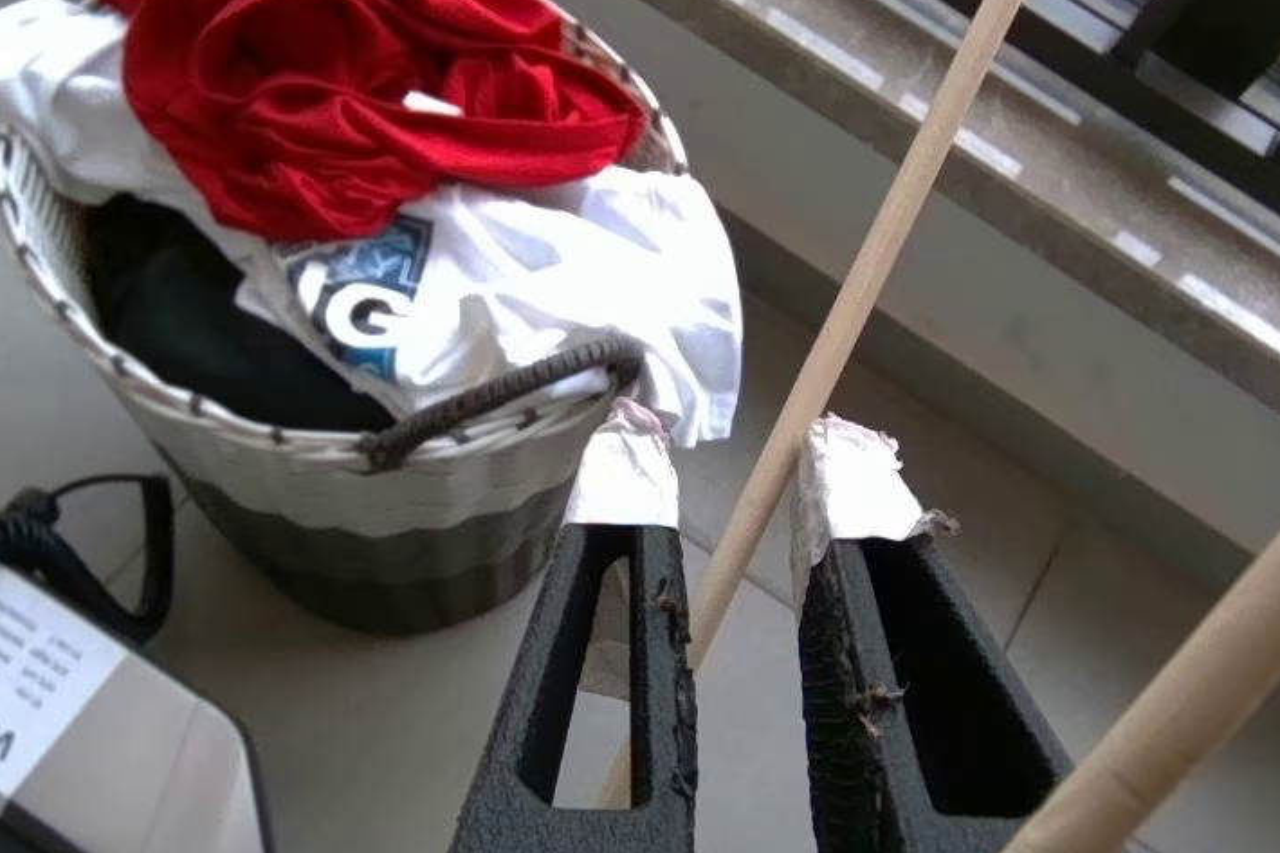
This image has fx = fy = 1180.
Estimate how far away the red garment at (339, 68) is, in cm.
62.0
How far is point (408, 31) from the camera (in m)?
0.60
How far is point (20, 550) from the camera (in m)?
0.61
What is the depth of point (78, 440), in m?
0.90
